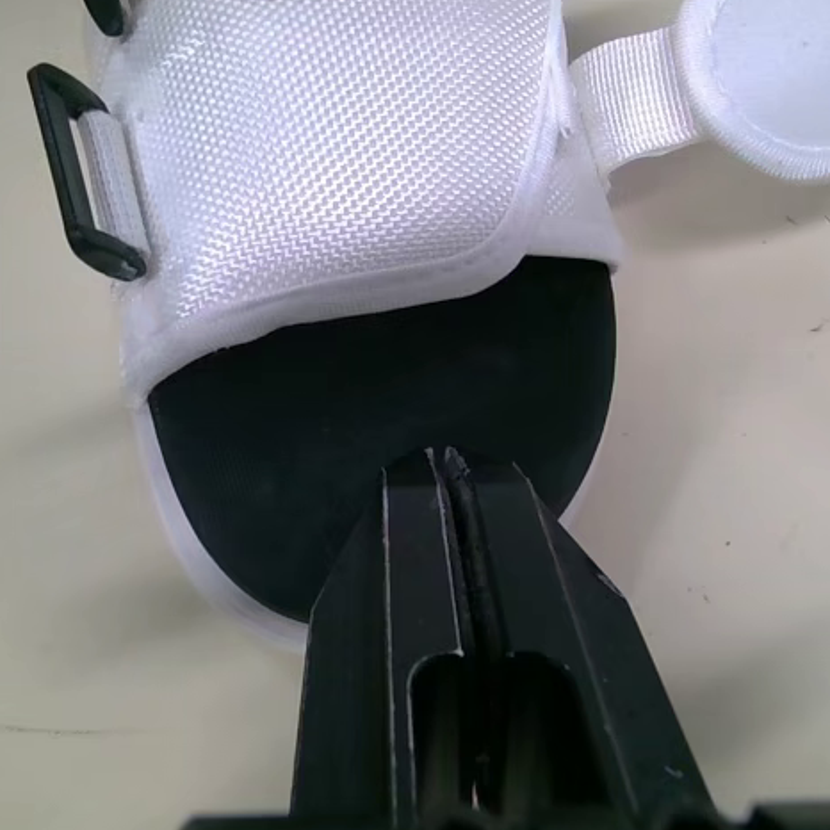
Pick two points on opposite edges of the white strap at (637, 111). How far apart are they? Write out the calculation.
Actual size ≈ 2.2 cm
Edge pixels: (615, 42), (651, 156)
Size in pixels = √((651 - 615)² + (156 - 42)²) = 120 px
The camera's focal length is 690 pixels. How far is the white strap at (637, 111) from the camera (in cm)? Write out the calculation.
Distance from the camera = focal length × actual size / size in pixels = 690 × 2.2 / 120 = 12.7 cm
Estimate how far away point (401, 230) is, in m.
0.092
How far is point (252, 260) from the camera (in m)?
0.093
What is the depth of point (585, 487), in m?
0.128
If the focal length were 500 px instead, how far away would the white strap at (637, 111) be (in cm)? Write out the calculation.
Distance from the camera = focal length × actual size / size in pixels = 500 × 2.2 / 120 = 9.2 cm
